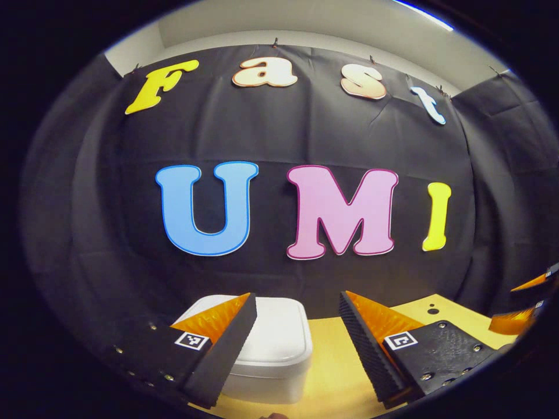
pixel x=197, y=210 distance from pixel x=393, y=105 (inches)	32
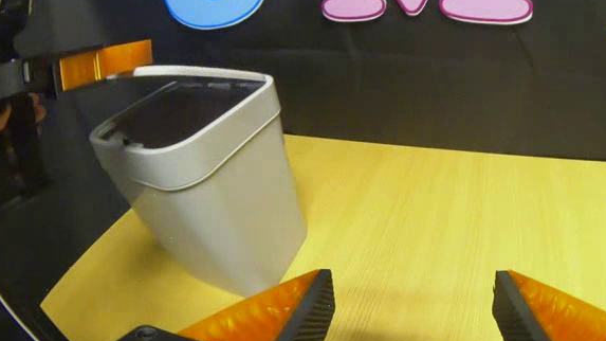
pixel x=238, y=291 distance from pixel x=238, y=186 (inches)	8
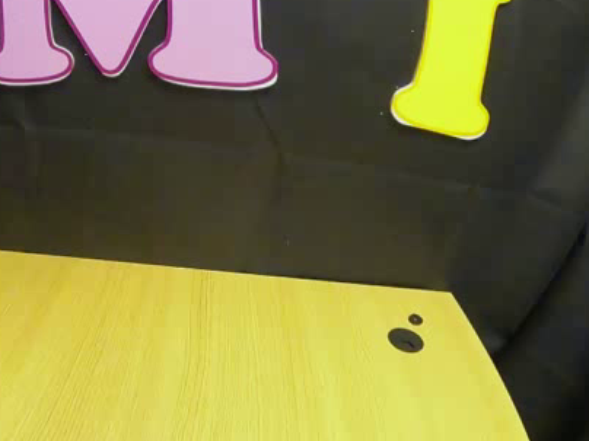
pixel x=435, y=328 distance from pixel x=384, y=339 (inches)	4
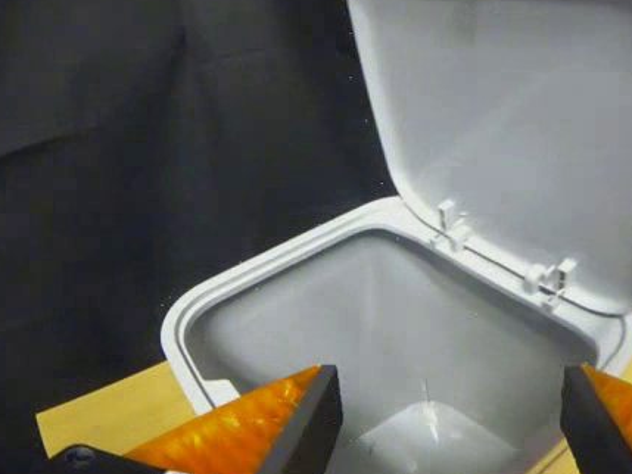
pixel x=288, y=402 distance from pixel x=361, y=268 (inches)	9
